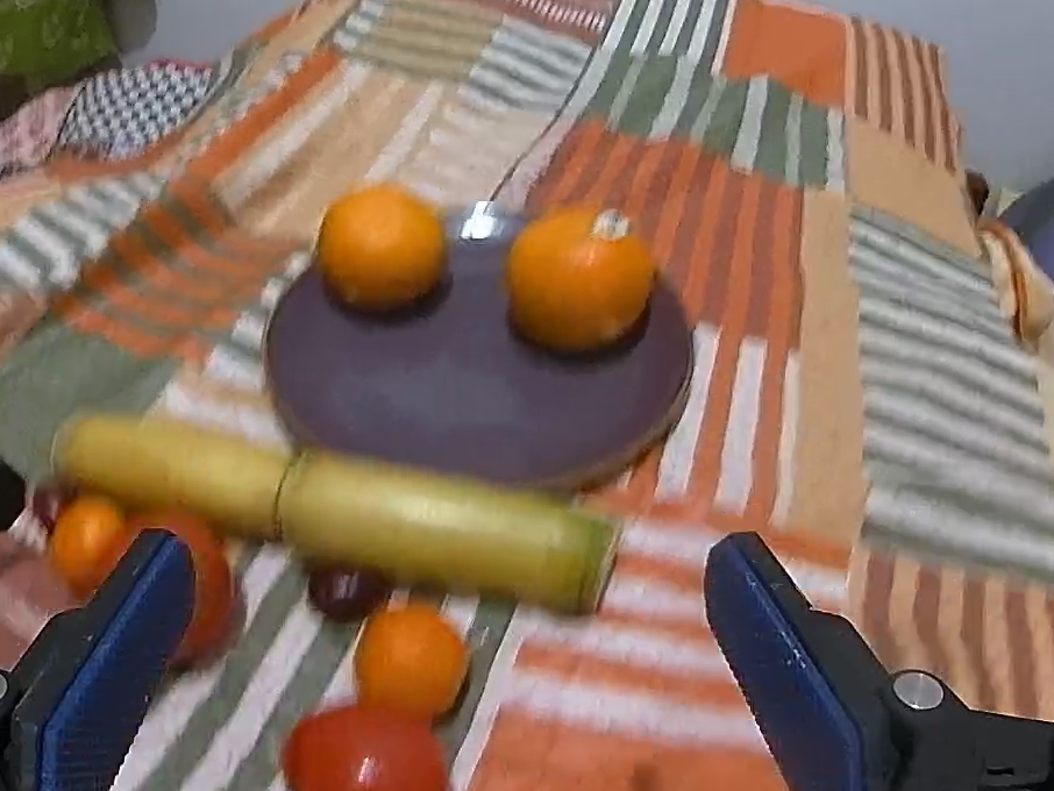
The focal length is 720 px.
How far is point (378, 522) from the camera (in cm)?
22.6
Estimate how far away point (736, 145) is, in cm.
46.5
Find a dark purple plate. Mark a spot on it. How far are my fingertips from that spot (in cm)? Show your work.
Where the fingertips would meet: pixel (451, 554), depth ≈ 12.9 cm
Dark purple plate: pixel (438, 385), depth ≈ 31.8 cm
Ahead = object depth - fingertip depth = 31.8 - 12.9 = 18.9 cm
Right of the fingertips ≈ -0.4 cm
Down from the fingertips ≈ -2.4 cm
Total distance = √(ahead² + right² + down²) = √(18.9² + (-0.4)² + (-2.4)²) = 19.1 cm
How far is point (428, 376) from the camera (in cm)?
32.2
